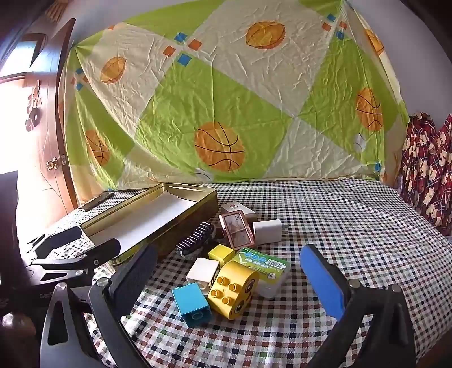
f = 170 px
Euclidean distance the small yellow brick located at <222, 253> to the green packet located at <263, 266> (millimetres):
59
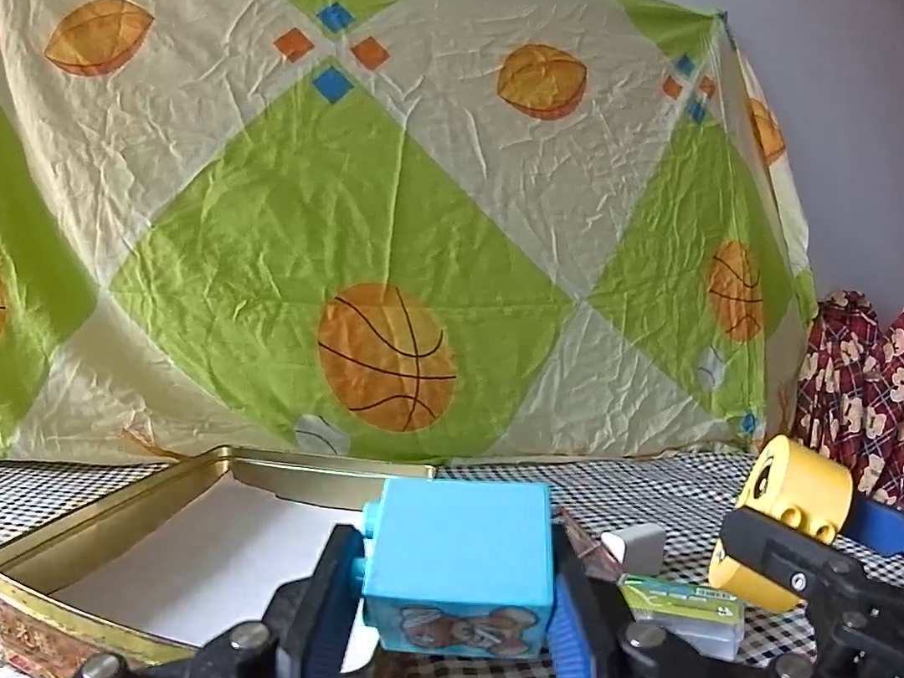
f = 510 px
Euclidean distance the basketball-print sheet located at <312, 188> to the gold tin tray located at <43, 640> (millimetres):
473
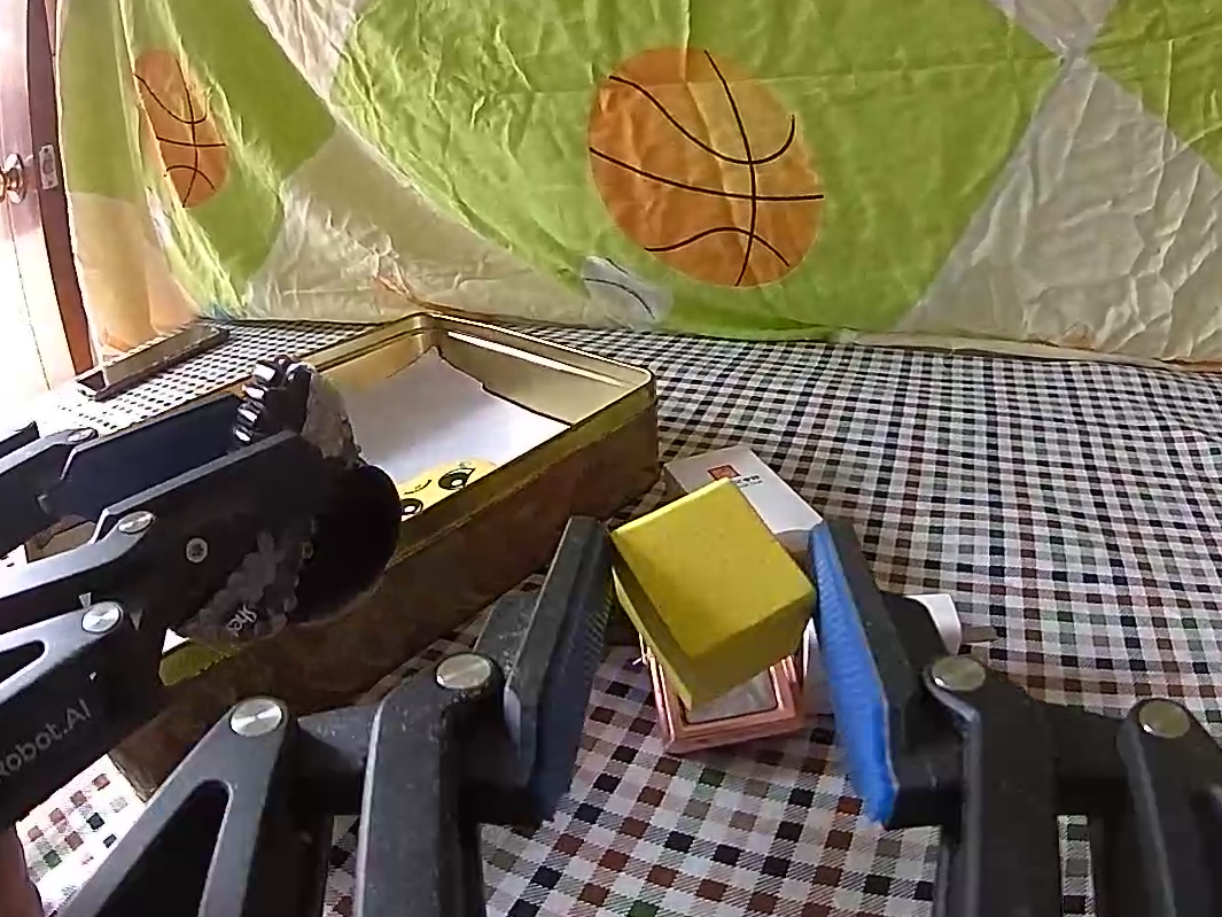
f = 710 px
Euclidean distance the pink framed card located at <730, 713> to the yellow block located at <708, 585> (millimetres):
98
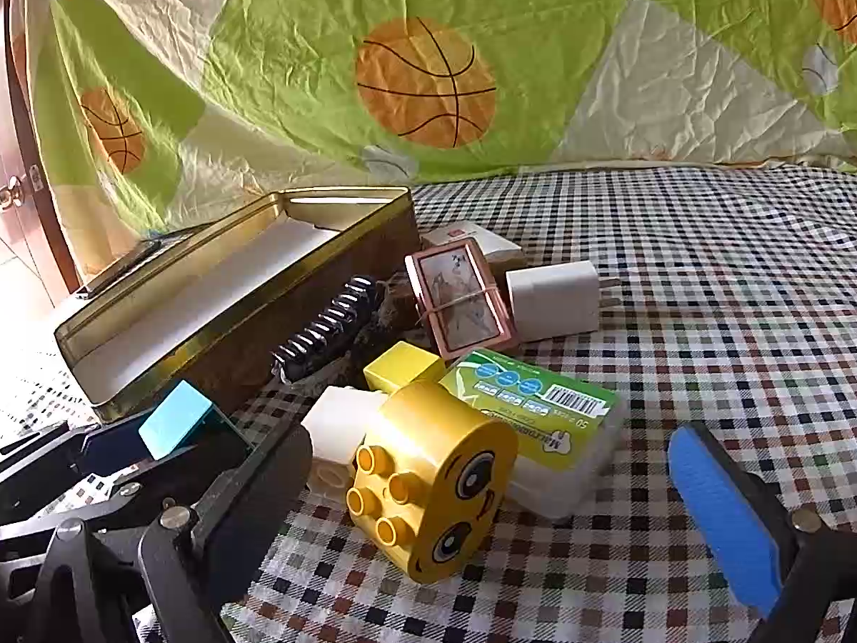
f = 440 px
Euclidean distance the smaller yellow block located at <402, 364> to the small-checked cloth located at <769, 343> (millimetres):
192
